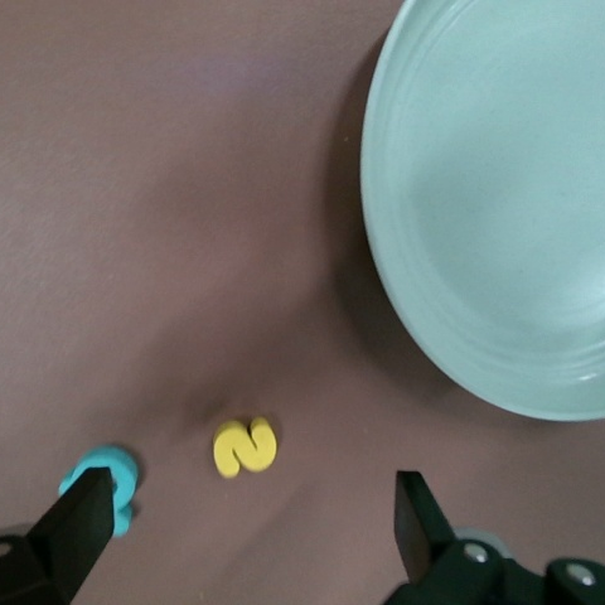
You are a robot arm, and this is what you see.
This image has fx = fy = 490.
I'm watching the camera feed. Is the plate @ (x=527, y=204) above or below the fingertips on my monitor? above
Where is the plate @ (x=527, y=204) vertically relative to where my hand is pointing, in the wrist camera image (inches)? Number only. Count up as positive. +3.8
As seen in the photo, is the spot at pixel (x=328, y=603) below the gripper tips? yes
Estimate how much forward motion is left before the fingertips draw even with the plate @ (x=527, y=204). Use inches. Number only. 1.8
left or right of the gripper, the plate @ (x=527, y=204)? right
